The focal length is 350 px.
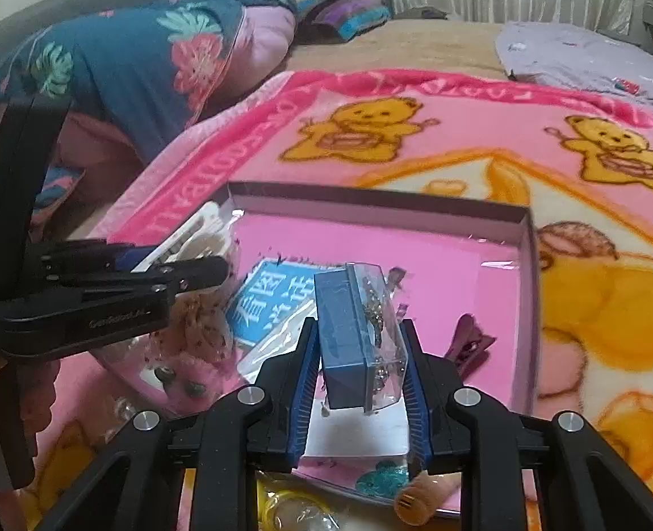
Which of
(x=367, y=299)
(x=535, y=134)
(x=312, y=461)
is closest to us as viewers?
(x=367, y=299)

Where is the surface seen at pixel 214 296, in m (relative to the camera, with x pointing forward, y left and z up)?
(0.255, 0.085, -0.024)

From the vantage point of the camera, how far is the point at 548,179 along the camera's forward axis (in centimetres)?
31.4

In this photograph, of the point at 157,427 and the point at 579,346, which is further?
the point at 579,346

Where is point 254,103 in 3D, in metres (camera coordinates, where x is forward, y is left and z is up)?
(0.583, 0.138, 0.295)

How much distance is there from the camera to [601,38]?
859 mm

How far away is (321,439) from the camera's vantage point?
17.6 cm

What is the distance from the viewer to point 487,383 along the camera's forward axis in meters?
0.19

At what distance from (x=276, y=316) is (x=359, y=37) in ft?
3.88

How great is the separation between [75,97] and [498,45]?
3.416 ft

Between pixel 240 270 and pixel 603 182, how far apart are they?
39.9 cm

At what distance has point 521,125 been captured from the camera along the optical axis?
402 mm

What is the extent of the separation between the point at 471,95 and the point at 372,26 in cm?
93.4

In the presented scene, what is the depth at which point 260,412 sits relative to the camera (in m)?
0.08

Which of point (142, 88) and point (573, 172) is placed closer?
point (573, 172)

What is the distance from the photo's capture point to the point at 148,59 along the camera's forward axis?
417mm

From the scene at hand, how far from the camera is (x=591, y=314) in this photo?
20.0 cm

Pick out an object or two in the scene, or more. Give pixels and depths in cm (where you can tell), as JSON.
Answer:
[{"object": "floral quilt", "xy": [134, 70], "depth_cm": 40.5}, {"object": "clear lid", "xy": [359, 337]}, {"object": "bag", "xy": [299, 524], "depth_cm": 14.9}]
